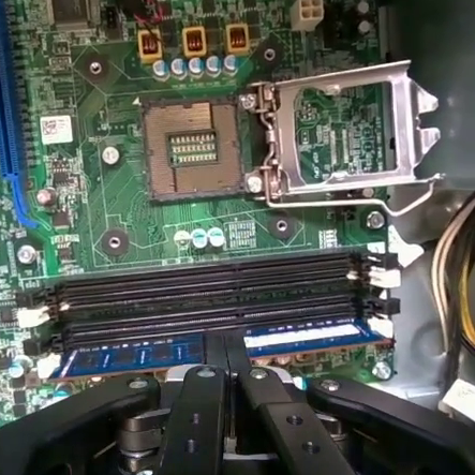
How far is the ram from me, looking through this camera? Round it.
7 in
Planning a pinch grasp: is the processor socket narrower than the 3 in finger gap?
Yes
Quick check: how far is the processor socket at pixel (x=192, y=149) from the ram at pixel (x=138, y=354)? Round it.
4 in
